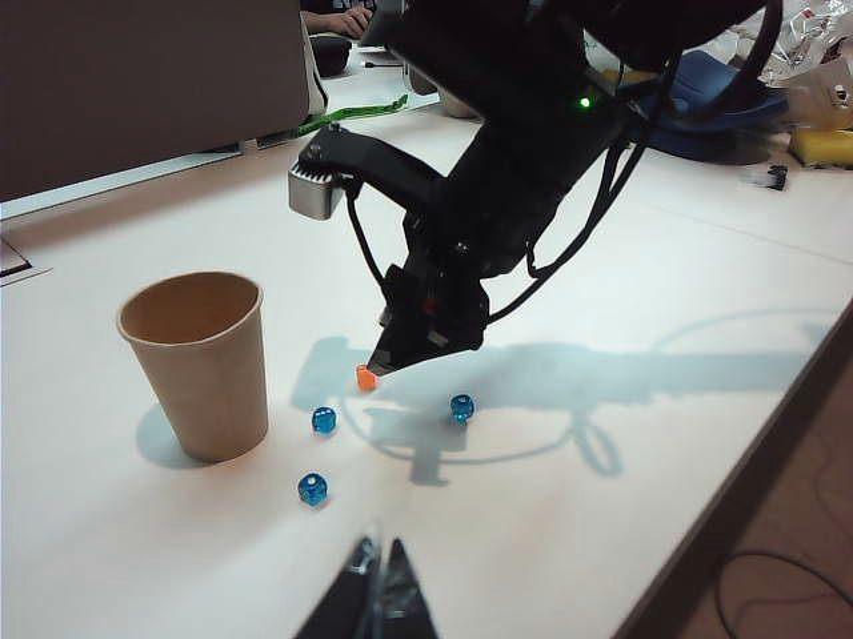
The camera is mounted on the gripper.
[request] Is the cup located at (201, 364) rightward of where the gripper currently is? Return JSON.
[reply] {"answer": false}
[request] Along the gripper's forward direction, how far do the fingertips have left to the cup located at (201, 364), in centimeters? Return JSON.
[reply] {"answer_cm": 19.2}
